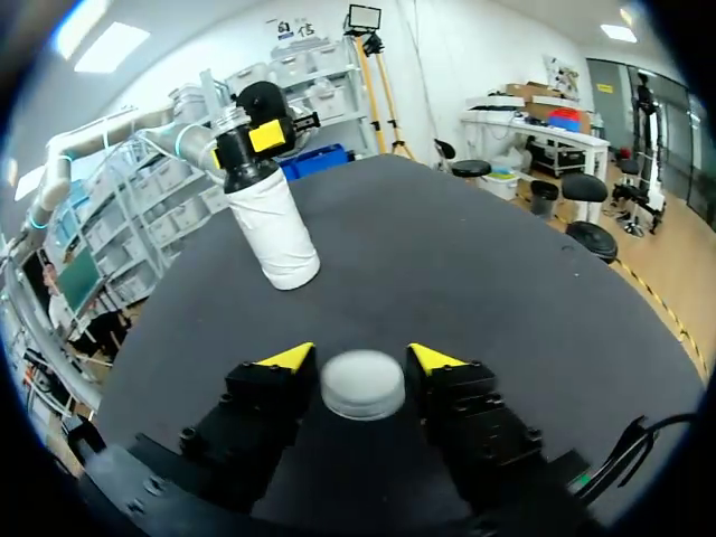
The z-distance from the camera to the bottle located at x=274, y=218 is 0.205 metres.
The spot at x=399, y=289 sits 0.216 metres from the camera.
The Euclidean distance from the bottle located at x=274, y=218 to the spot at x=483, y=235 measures 0.229 metres.
